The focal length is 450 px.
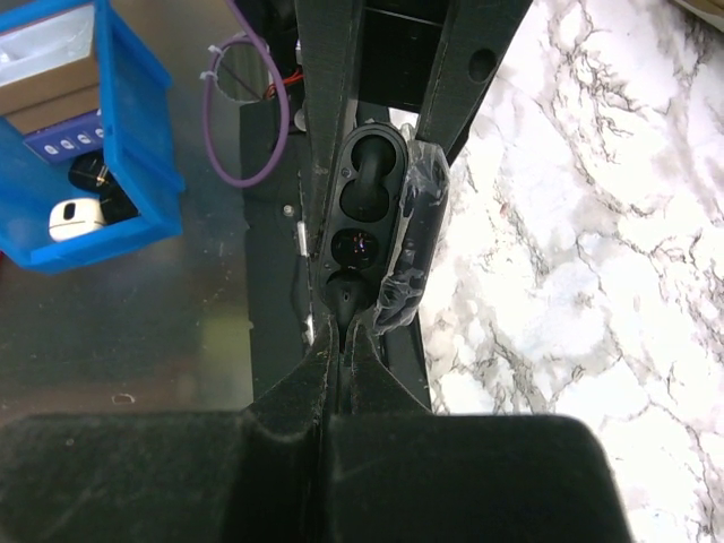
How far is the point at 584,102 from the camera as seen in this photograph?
1.373 feet

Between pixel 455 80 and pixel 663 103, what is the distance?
1.239 feet

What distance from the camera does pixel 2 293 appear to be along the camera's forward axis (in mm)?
486

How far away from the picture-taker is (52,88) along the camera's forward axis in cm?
40.6

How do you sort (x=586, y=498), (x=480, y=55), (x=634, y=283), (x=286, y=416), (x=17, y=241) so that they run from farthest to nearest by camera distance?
(x=17, y=241)
(x=634, y=283)
(x=480, y=55)
(x=286, y=416)
(x=586, y=498)

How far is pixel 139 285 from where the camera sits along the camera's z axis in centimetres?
45.7

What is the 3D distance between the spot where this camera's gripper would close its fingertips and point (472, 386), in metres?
0.259

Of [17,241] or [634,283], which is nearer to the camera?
[634,283]

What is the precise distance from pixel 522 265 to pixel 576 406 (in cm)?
12.5

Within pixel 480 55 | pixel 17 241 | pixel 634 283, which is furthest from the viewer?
pixel 17 241

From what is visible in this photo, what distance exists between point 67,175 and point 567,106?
52.8cm

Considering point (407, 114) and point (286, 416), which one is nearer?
point (286, 416)

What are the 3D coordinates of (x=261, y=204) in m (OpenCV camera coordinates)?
(-0.105, -0.071, 0.452)

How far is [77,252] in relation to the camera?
1.376 feet

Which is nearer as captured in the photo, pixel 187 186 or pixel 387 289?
pixel 387 289

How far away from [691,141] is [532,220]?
6.17 inches

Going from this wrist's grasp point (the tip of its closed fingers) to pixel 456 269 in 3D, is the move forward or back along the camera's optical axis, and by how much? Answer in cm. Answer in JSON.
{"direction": "forward", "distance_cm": 25.4}

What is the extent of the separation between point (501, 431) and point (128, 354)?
0.481 meters

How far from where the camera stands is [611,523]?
0.029 metres

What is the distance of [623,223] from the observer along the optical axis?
385 millimetres

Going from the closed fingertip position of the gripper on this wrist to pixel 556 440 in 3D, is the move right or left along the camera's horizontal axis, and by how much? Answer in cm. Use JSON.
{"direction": "right", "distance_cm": 2.0}

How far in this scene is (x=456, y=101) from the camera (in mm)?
139

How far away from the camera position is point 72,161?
1.585 ft

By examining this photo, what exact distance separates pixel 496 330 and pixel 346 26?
0.305m

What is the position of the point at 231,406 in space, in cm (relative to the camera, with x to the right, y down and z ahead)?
(-12.3, 12.2, 40.8)

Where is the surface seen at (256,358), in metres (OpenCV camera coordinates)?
(-0.102, 0.079, 0.415)

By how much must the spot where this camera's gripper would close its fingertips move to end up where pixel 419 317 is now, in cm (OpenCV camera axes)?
(5.5, 1.9, 25.2)
